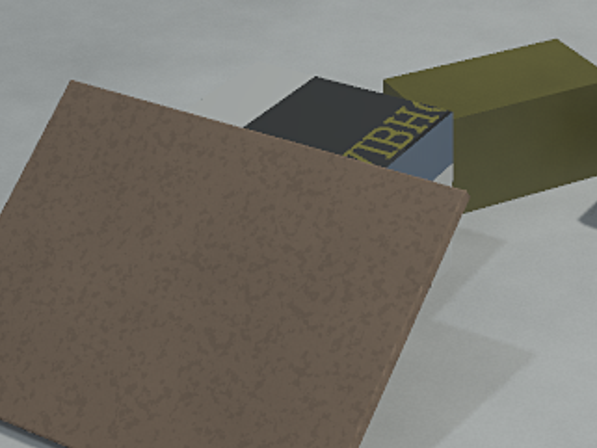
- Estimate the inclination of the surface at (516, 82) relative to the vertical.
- 90 deg
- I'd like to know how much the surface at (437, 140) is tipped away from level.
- 89 deg
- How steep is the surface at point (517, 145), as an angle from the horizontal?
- 90 deg
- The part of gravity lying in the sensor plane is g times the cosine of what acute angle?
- 32 deg
